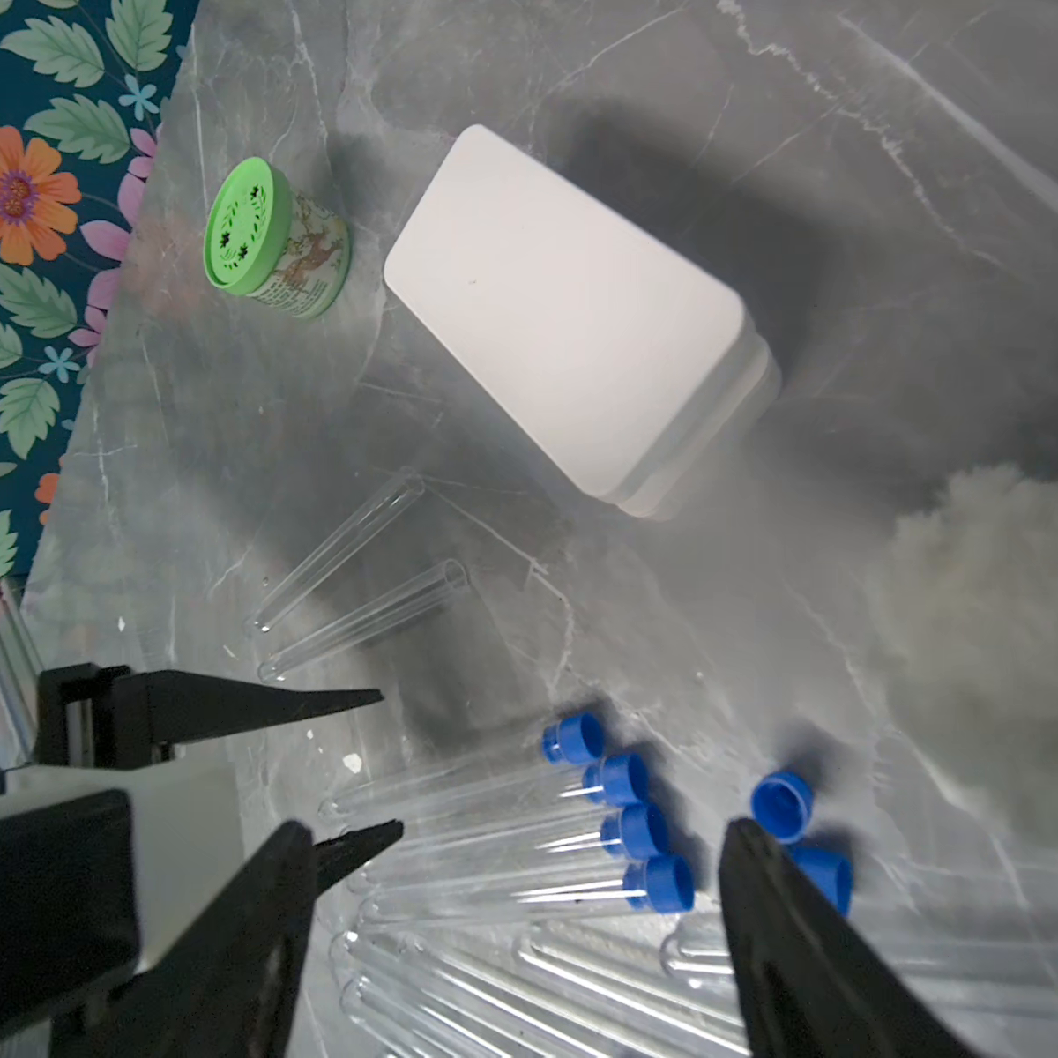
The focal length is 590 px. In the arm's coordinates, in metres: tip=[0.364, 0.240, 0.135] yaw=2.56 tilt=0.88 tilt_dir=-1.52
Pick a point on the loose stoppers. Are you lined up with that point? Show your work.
Loose stoppers: at (782, 804)
Where the gripper would land if lowered vertically: (724, 753)
Error right in the picture ≈ 0.019 m
Error up in the picture ≈ -0.010 m
Picture right, in the arm's axes = (cos(yaw), sin(yaw)) = (cos(2.56), sin(2.56)) = (-0.836, 0.549)
Picture up, in the arm's axes = (-sin(yaw), cos(yaw)) = (-0.549, -0.836)
Move = error right × picture right + error up × picture up = 0.019 × (-0.836, 0.549) + (-0.010) × (-0.549, -0.836) = (-0.010, 0.019) m
Target = tip + move = (0.364, 0.240) + (-0.010, 0.019) = (0.354, 0.259) m
Length of the move = √((-0.010)² + 0.019²) = 0.021 m
Lined up (within 0.02 m)? 0.021 ≥ 0.02, so no
